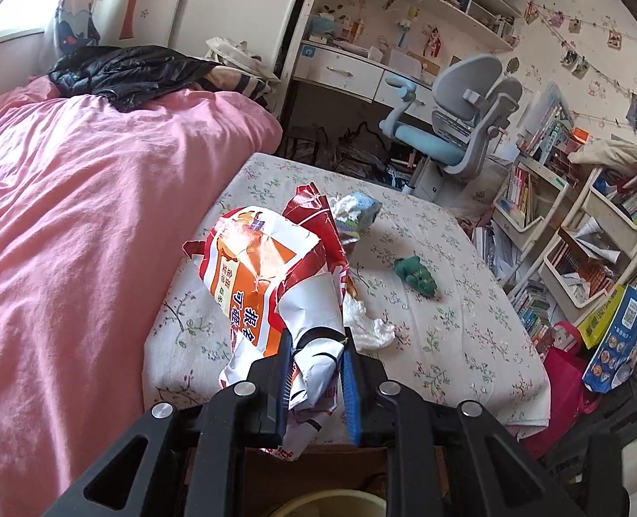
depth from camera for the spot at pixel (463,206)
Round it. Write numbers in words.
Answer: one hundred eleven centimetres
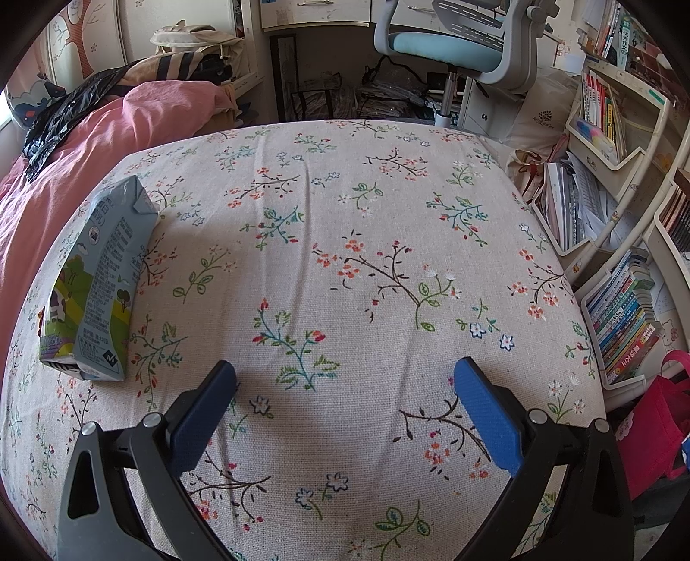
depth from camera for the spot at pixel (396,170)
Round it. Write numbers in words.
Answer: twenty centimetres
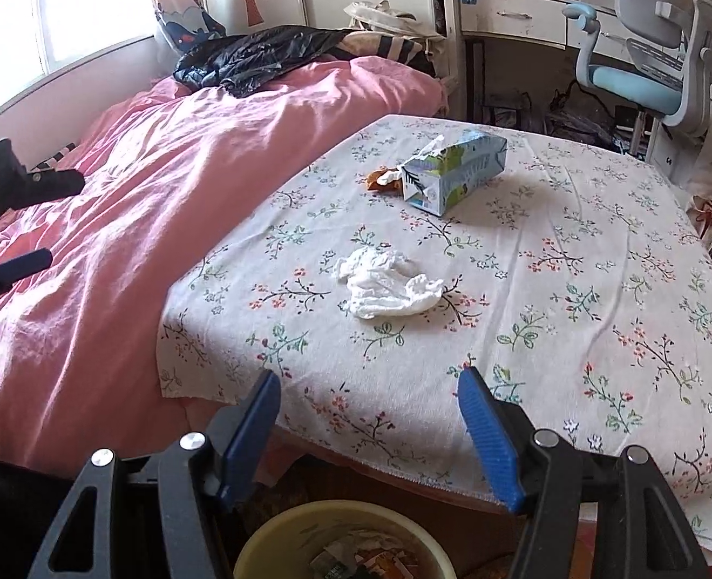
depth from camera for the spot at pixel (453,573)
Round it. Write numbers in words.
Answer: twenty-one centimetres
